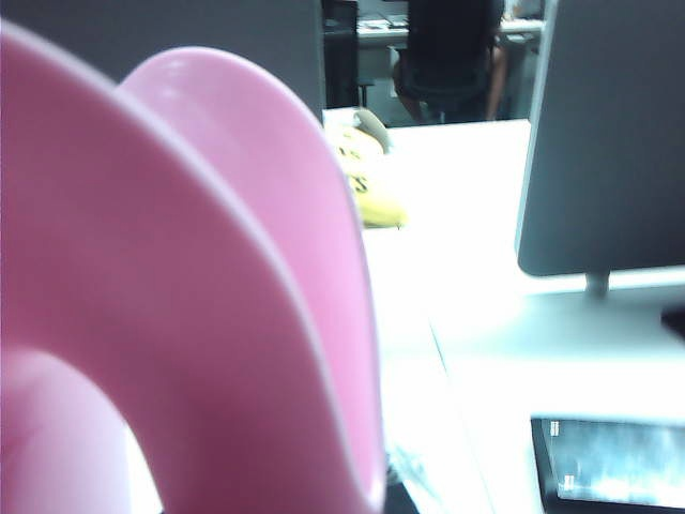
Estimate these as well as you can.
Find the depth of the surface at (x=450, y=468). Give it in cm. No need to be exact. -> Maybe 37 cm.
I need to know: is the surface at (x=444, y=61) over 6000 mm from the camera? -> No
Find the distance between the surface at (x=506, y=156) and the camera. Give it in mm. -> I'd say 1012 mm.
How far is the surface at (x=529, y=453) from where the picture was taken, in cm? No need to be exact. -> It's about 38 cm away.
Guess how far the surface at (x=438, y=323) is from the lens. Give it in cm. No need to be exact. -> Around 53 cm.
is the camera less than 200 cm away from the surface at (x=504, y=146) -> Yes
